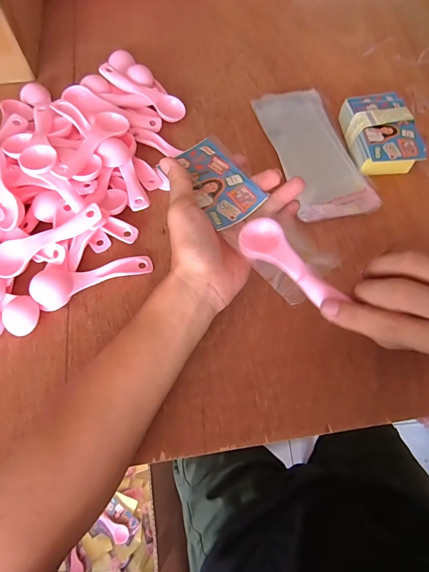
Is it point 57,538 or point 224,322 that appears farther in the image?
point 224,322

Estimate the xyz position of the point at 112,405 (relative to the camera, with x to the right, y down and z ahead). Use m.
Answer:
(-0.073, 0.085, 0.241)

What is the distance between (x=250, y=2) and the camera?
567mm

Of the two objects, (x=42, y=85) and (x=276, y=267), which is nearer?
(x=276, y=267)

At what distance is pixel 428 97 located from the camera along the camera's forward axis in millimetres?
463

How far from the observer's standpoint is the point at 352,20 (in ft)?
1.769

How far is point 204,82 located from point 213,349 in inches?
15.05

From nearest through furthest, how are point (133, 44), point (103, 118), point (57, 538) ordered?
point (57, 538)
point (103, 118)
point (133, 44)

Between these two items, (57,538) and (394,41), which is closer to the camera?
(57,538)

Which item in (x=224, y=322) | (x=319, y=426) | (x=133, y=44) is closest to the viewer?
(x=319, y=426)

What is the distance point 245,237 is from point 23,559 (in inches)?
10.30

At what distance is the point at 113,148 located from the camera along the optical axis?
365 mm

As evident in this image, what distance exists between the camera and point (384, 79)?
0.481m

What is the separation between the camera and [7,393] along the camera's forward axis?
301 millimetres

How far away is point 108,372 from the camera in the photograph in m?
0.253

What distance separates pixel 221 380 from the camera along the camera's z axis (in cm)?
30.5

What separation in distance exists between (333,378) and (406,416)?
68mm

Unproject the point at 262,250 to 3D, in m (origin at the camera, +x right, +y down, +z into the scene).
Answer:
(0.040, -0.029, 0.283)

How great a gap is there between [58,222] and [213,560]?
464 millimetres

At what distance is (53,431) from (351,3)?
2.437 feet

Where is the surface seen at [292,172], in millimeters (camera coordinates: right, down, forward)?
(93, -135, 403)

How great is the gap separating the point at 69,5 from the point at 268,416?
713 mm

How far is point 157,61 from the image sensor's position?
49.5 cm
